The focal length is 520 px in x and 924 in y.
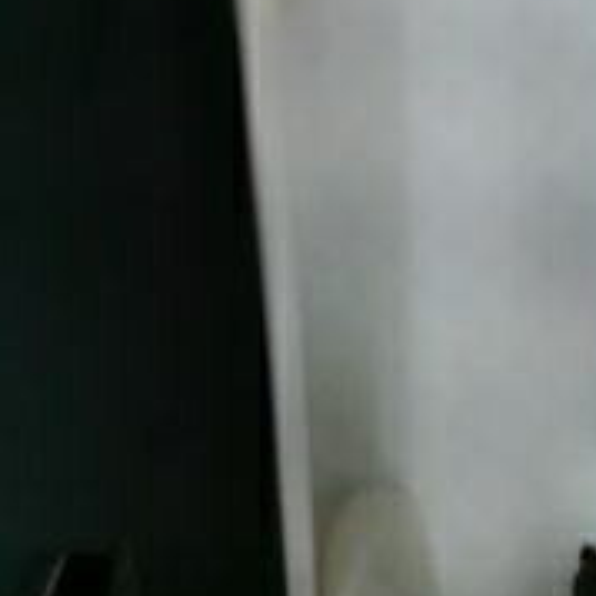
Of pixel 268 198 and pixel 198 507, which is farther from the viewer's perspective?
pixel 198 507

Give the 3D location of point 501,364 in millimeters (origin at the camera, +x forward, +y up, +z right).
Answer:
(146, -11, 57)

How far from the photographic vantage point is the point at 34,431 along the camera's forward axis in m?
0.154

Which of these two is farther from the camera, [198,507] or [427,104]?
[198,507]

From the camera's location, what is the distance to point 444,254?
0.140 metres

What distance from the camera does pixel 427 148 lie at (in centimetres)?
13.5

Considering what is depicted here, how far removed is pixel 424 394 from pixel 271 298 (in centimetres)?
4.6

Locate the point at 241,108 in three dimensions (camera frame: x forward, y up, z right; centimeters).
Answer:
(13.5, 2.7, -1.4)

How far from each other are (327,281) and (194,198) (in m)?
0.037

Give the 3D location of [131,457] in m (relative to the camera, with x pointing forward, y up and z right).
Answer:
(0.156, -0.026, -0.049)

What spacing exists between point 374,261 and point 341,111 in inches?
0.96

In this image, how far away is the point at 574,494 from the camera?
0.153m

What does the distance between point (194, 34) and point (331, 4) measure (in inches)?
1.34

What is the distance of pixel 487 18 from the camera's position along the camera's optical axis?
12.9 cm

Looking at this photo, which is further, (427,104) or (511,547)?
(511,547)

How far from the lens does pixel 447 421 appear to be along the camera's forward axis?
149 mm

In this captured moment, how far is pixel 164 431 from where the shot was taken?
154 mm

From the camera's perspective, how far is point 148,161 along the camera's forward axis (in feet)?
0.456

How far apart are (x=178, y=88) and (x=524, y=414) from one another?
0.108 meters

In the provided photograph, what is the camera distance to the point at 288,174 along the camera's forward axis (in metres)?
0.137
